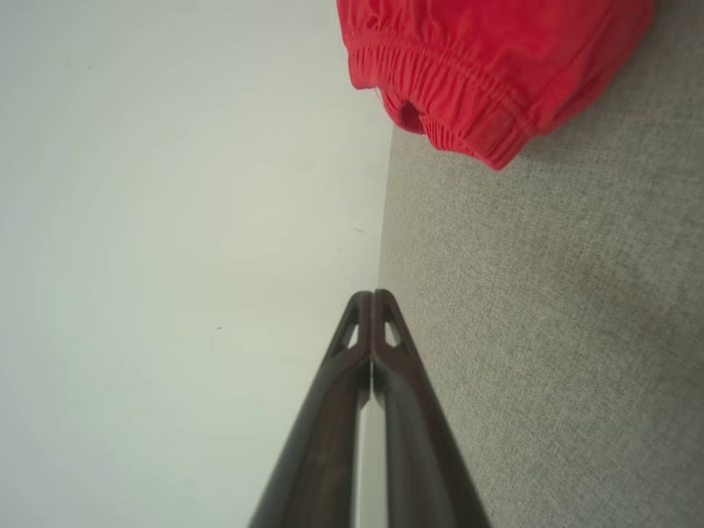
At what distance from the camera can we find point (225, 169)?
518 millimetres

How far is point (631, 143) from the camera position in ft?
0.373

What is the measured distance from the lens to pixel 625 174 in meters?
0.115

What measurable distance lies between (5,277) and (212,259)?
27.2cm

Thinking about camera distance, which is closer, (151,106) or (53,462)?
(151,106)

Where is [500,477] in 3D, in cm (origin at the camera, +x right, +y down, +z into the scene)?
(7.5, 10.8, 16.8)

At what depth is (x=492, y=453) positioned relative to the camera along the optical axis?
174 millimetres

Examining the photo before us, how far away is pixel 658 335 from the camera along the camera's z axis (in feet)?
0.335

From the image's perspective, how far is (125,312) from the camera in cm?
57.2

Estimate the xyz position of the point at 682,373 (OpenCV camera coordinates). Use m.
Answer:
(0.099, 0.032, 0.095)

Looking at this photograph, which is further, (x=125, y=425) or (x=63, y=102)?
(x=125, y=425)

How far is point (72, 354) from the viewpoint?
1.906 feet

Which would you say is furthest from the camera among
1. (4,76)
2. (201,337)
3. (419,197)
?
(201,337)

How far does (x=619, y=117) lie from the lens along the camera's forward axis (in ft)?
0.388

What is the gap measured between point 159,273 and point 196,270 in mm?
51

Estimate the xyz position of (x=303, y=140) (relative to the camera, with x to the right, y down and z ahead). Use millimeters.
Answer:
(-66, -168, 516)

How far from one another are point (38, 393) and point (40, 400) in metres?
0.015

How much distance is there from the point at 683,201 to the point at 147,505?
0.966 meters

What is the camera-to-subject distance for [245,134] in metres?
0.505

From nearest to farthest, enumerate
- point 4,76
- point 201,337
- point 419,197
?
point 419,197
point 4,76
point 201,337

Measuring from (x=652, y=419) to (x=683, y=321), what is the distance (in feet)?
0.110

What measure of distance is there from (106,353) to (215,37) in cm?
48.9
